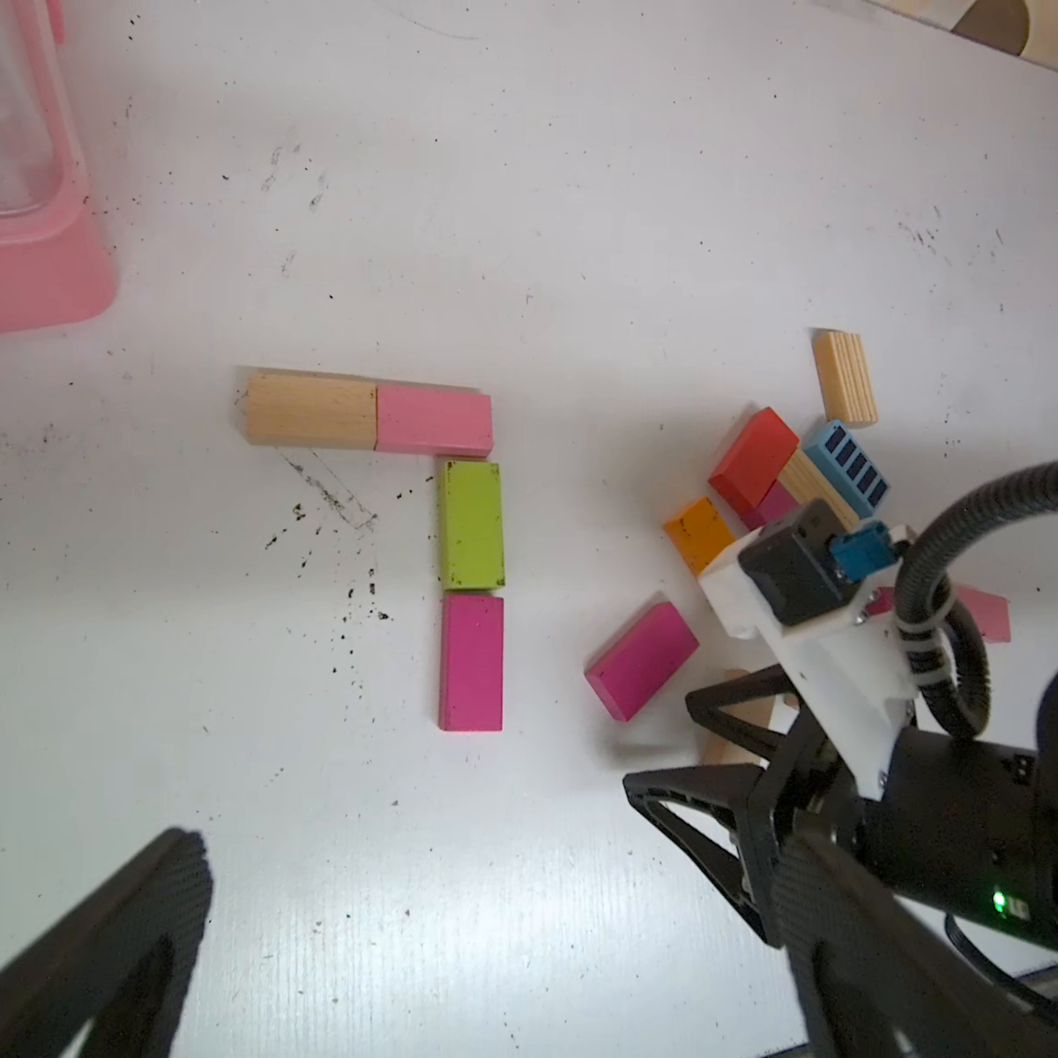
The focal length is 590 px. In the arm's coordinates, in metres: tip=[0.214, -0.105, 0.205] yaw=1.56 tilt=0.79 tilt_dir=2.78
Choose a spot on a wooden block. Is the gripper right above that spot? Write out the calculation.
Wooden block: at (301, 409)
Where the gripper would land: (361, 754)
Gap right in the image ≈ -0.038 m
Gap up in the image ≈ 0.147 m
Image right, in the arm's axes = (cos(yaw), sin(yaw)) = (cos(1.56), sin(1.56)) = (0.011, 1.000)
Image up, in the arm's axes = (-sin(yaw), cos(yaw)) = (-1.000, 0.011)
Move = gap right × image right + gap up × image up = -0.038 × (0.011, 1.000) + 0.147 × (-1.000, 0.011) = (-0.147, -0.036) m
Target = tip + move = (0.214, -0.105) + (-0.147, -0.036) = (0.067, -0.141) m
Distance to move = √((-0.147)² + (-0.036)²) = 0.151 m
Lined up (within 0.02 m)? 0.151 ≥ 0.02, so no
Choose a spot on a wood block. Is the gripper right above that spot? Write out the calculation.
Wood block: at (425, 420)
Where the gripper would land: (361, 754)
Gap right in the image ≈ 0.021 m
Gap up in the image ≈ 0.149 m
Image right, in the arm's axes = (cos(yaw), sin(yaw)) = (cos(1.56), sin(1.56)) = (0.011, 1.000)
Image up, in the arm's axes = (-sin(yaw), cos(yaw)) = (-1.000, 0.011)
Move = gap right × image right + gap up × image up = 0.021 × (0.011, 1.000) + 0.149 × (-1.000, 0.011) = (-0.149, 0.023) m
Target = tip + move = (0.214, -0.105) + (-0.149, 0.023) = (0.065, -0.082) m
Distance to move = √((-0.149)² + 0.023²) = 0.151 m
Lined up (within 0.02 m)? 0.151 ≥ 0.02, so no
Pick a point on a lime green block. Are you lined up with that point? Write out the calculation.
Lime green block: at (473, 523)
Where the gripper would land: (361, 754)
Gap right in the image ≈ 0.047 m
Gap up in the image ≈ 0.102 m
Image right, in the arm's axes = (cos(yaw), sin(yaw)) = (cos(1.56), sin(1.56)) = (0.011, 1.000)
Image up, in the arm's axes = (-sin(yaw), cos(yaw)) = (-1.000, 0.011)
Move = gap right × image right + gap up × image up = 0.047 × (0.011, 1.000) + 0.102 × (-1.000, 0.011) = (-0.101, 0.048) m
Target = tip + move = (0.214, -0.105) + (-0.101, 0.048) = (0.113, -0.057) m
Distance to move = √((-0.101)² + 0.048²) = 0.112 m
Lined up (within 0.02 m)? 0.112 ≥ 0.02, so no
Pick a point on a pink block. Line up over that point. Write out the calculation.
Pink block: at (654, 648)
Where the gripper would land: (361, 754)
Gap right in the image ≈ 0.152 m
Gap up in the image ≈ 0.047 m
Image right, in the arm's axes = (cos(yaw), sin(yaw)) = (cos(1.56), sin(1.56)) = (0.011, 1.000)
Image up, in the arm's axes = (-sin(yaw), cos(yaw)) = (-1.000, 0.011)
Move = gap right × image right + gap up × image up = 0.152 × (0.011, 1.000) + 0.047 × (-1.000, 0.011) = (-0.045, 0.153) m
Target = tip + move = (0.214, -0.105) + (-0.045, 0.153) = (0.169, 0.048) m
Distance to move = √((-0.045)² + 0.153²) = 0.159 m
Lined up before moving (within 0.02 m)? 0.159 ≥ 0.02, so no
